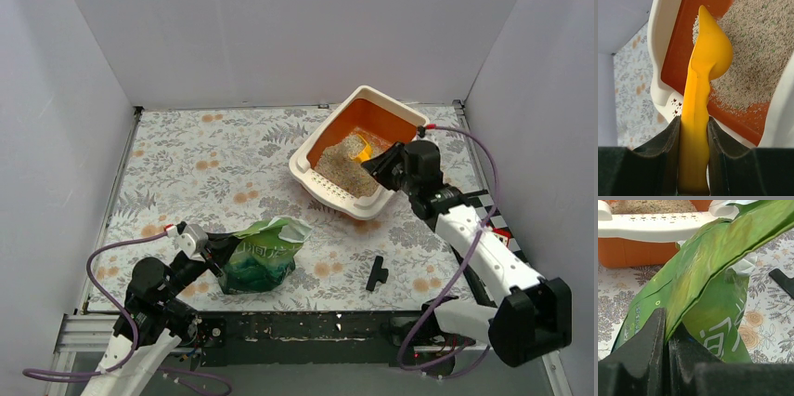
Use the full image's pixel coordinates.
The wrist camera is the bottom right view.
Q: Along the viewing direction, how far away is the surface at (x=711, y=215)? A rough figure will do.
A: 43 cm.
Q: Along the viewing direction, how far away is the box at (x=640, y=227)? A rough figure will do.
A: 38 cm.
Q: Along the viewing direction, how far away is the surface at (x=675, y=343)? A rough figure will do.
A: 10 cm.
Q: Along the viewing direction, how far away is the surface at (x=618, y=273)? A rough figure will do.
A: 47 cm.
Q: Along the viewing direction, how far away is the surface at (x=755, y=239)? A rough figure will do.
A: 10 cm.
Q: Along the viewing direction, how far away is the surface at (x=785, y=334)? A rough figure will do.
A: 43 cm.
